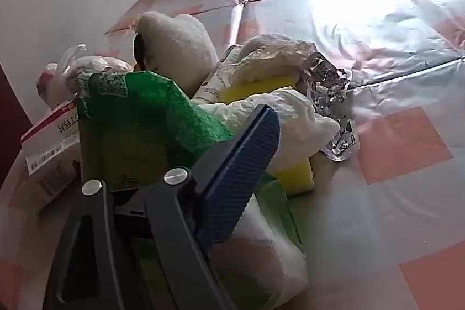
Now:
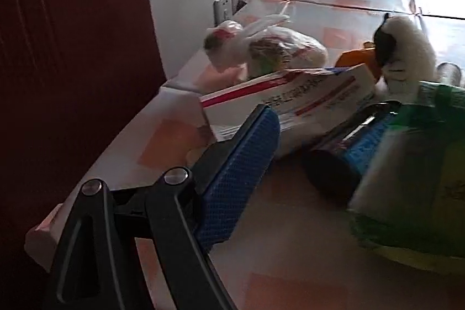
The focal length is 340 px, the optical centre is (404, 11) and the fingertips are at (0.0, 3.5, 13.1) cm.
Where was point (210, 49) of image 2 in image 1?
[41, 94]
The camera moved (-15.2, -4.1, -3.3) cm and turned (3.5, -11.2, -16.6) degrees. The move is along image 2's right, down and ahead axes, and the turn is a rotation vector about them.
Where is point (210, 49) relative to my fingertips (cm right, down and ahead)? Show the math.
In image 1: (41, 94)
Lens distortion: too large to triangulate
Depth by eye ≈ 28.2 cm
Right of the camera ≈ -18.3 cm
Down from the camera ≈ 3.6 cm
From the fingertips = (right, down, depth) − fingertips = (-18.3, 3.6, 28.2) − (0.0, 3.5, 13.1) = (-18.3, 0.1, 15.1) cm
Would closing now pinch that exact spot? no
